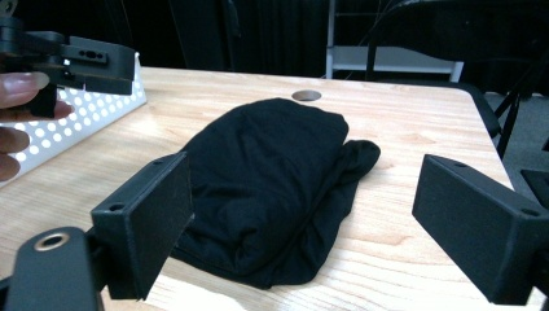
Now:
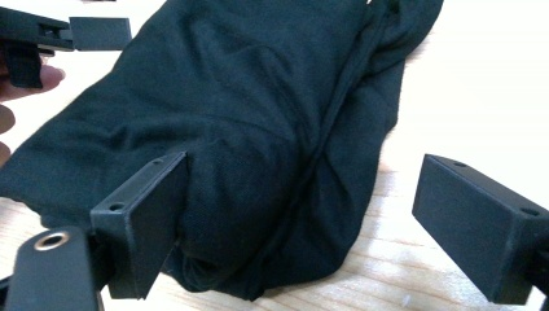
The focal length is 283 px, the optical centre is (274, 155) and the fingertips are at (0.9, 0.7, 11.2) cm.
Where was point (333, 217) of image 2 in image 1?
[313, 250]
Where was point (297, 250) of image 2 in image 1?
[291, 267]
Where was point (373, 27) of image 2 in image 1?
[343, 160]
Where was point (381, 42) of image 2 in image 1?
[346, 168]
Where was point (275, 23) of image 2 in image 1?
[291, 146]
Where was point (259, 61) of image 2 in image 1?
[283, 165]
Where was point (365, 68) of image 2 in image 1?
[337, 180]
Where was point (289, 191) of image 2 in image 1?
[291, 233]
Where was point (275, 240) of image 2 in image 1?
[281, 258]
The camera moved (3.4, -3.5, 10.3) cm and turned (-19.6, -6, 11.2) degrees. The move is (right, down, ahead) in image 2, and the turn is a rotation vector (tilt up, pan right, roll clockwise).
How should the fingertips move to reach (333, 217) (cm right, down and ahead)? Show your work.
Match in image 1: (313, 250)
Lens distortion: small
Without the rotation = (313, 250) rotated by (19.6, 6, -11.2) degrees = (349, 139)
Parallax in y = 139 - 217 = -78 px
Pixels from centre = 139 - 155 = -16 px
Depth = (focal length · move down - pixels from centre · move ahead) / parallax = (283 · (-3.5) - (-16) · 10.3) / (-78) = (-990.5 - (-164.8)) / (-78) = -825.7 / (-78) = 10.6 cm
Right of the camera = (x - centre x) · depth / focal length = (333 - 274) · 10.6 / 283 = 2.2 cm
Down from the camera = (y - centre y) · depth / focal length = (217 - 155) · 10.6 / 283 = 2.3 cm
From the fingertips = (right, down, depth) - fingertips = (2.2, 2.3, 10.6) - (0.9, 0.7, 11.2) = (1.3, 1.6, -0.6) cm
Would closing now pinch that exact spot? maybe
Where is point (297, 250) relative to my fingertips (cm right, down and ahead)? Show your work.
Match in image 1: (291, 267)
Lens distortion: small
Without the rotation = (291, 267) rotated by (19.6, 6, -11.2) degrees = (330, 158)
Parallax in y = 158 - 250 = -92 px
Pixels from centre = 158 - 155 = 3 px
Depth = (focal length · move down - pixels from centre · move ahead) / parallax = (283 · (-3.5) - 3 · 10.3) / (-92) = (-990.5 - 30.9) / (-92) = -1021.4 / (-92) = 11.1 cm
Right of the camera = (x - centre x) · depth / focal length = (297 - 274) · 11.1 / 283 = 0.9 cm
Down from the camera = (y - centre y) · depth / focal length = (250 - 155) · 11.1 / 283 = 3.7 cm
From the fingertips = (right, down, depth) - fingertips = (0.9, 3.7, 11.1) - (0.9, 0.7, 11.2) = (0.0, 3.0, -0.1) cm
Would closing now pinch that exact spot? no
